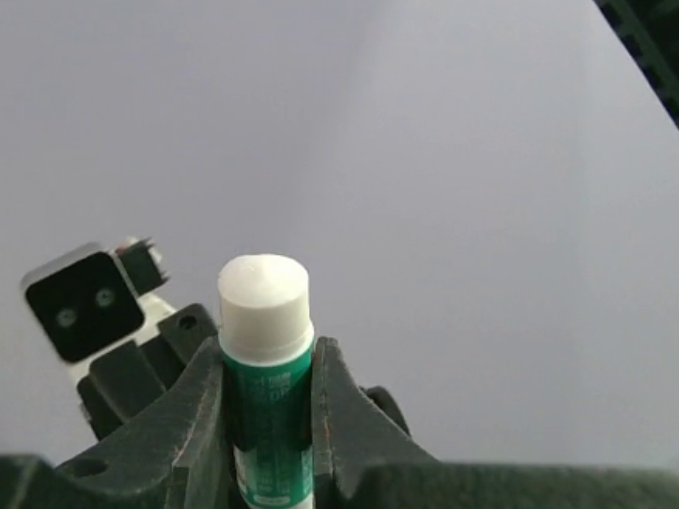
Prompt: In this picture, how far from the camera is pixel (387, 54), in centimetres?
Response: 73.4cm

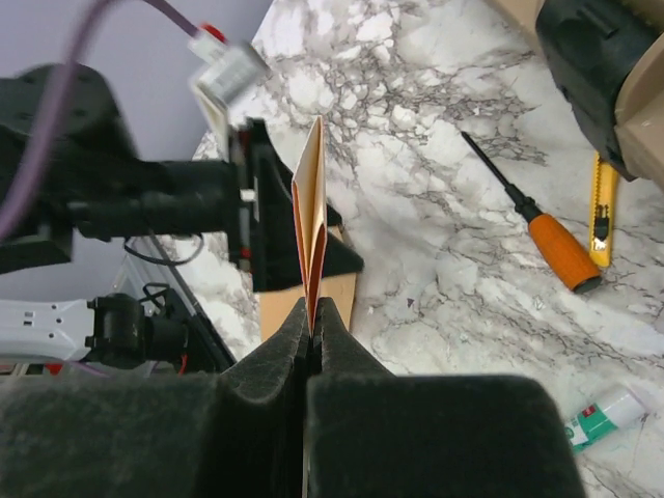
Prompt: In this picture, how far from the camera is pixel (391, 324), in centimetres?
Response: 40.4cm

